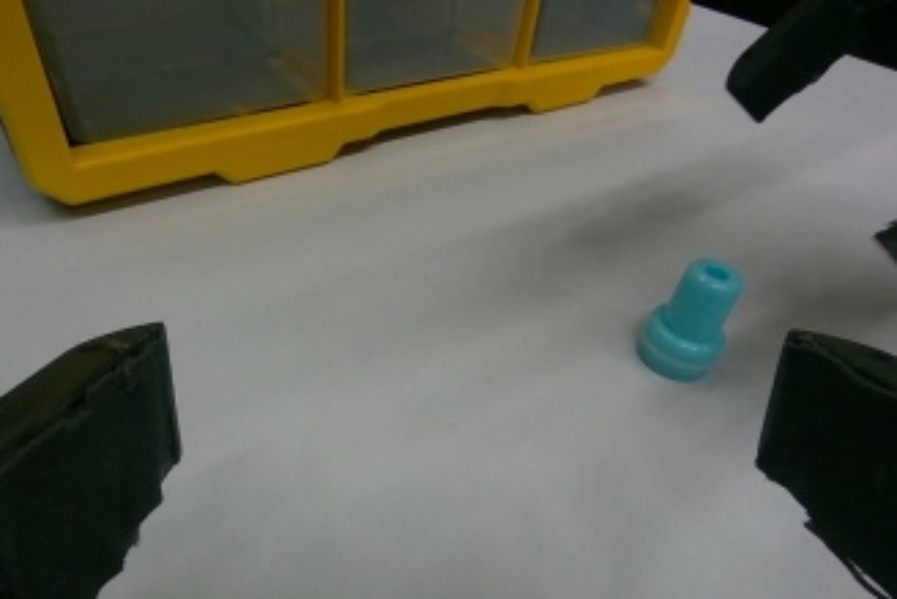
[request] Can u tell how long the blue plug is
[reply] 4.0 cm
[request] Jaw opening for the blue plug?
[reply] 2.0 cm
